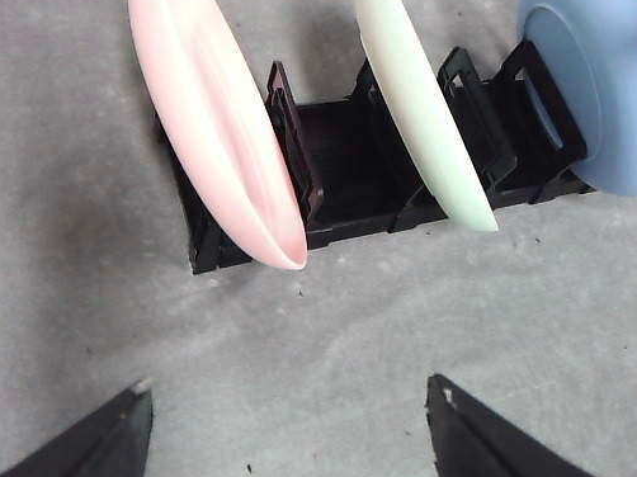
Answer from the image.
How far ahead of the fingertips is the blue plate at (588, 14), measured along the gripper's pointing direction?
A. 303 mm B. 71 mm C. 146 mm D. 34 mm

A.

With 230 mm more along my pointing direction, would I still be short of the pink plate at (229, 176)?
A. Yes B. No

B.

Must the jaws be moved left so they line up with the blue plate at (588, 14)?
A. Yes B. No

B.

Give the two-axis move, ignoring depth, that centers the gripper on the pink plate at (229, 176).
A. 30 mm to the right; 13 mm up B. 30 mm to the left; 13 mm up

B.

